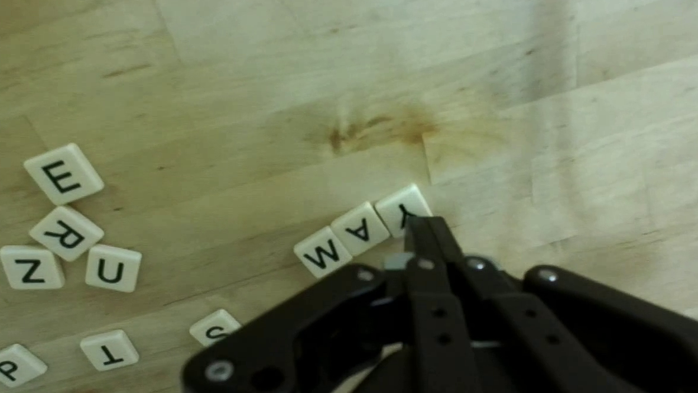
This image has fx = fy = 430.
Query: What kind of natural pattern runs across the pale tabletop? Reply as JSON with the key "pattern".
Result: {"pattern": "wood grain"}
Query: What is the distance between the camera and pixel [571, 237]? No need to be exact. Reply in plain English.
Result: The camera is 20 centimetres from pixel [571, 237].
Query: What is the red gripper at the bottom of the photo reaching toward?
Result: The gripper is black, not red, and it is by a row of letter tiles.
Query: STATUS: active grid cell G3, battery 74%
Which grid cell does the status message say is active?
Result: The active grid cell is G3.
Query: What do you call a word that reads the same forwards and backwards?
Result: A word that reads the same both ways is called a palindrome.
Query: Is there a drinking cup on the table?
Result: No, there is no drinking cup in view.
